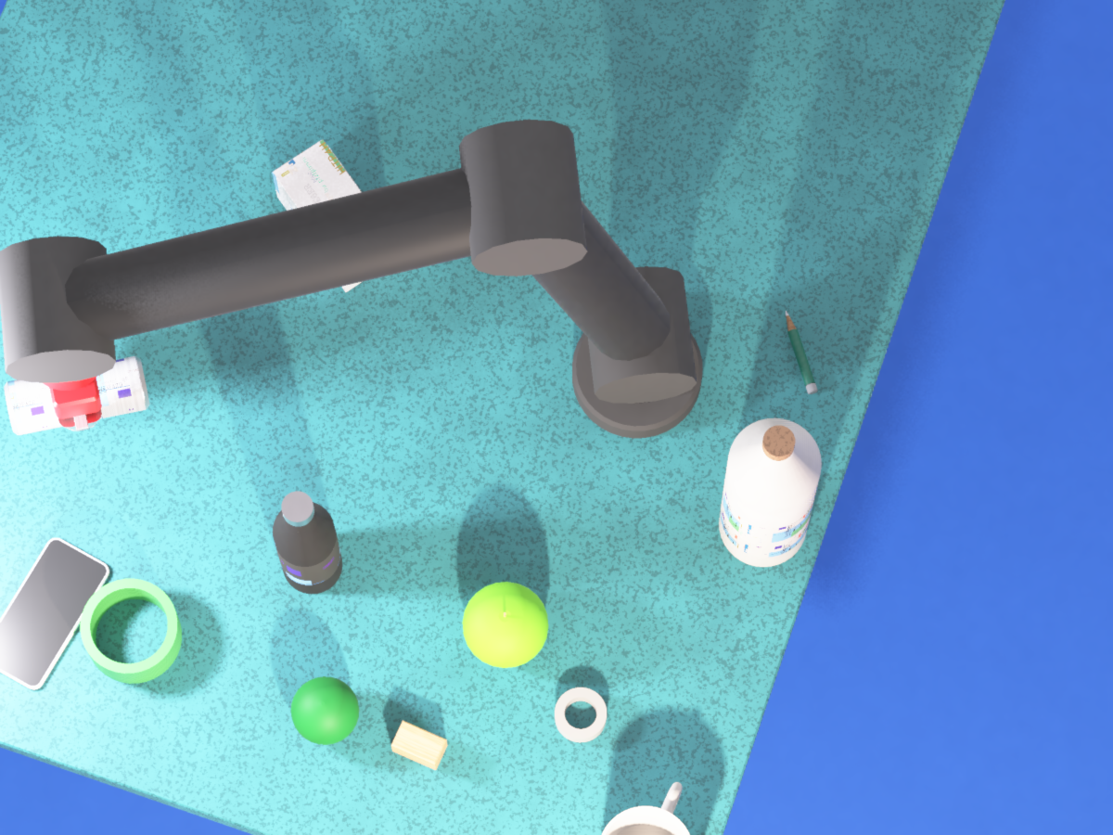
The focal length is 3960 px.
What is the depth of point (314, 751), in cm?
389.2
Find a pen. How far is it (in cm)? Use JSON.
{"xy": [800, 356], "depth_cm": 398.9}
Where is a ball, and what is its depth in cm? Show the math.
Position in the image: (325, 711)
Edge pixels: (301, 686), (349, 734)
Span in pixels = √((349 − 301)² + (734 − 686)²) = 68 px
Physical span ≈ 6.6 cm
Distance from the camera = focal length × physical span / span in pixels = 3960 × 6.6 / 68 = 384.4 cm
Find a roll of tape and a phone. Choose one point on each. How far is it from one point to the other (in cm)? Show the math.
Roll of tape: at (110, 599), depth ≈ 390.8 cm
Phone: at (47, 611), depth ≈ 392.2 cm
Offset across the image ≈ 6.5 cm
Depth offset = 392.2 − 390.8 = 1.4 cm
Distance = √(offset across the image² + depth offset²) = √(6.5² + 1.4²) = 6.6 cm
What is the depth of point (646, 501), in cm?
395.9
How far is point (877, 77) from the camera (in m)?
4.08
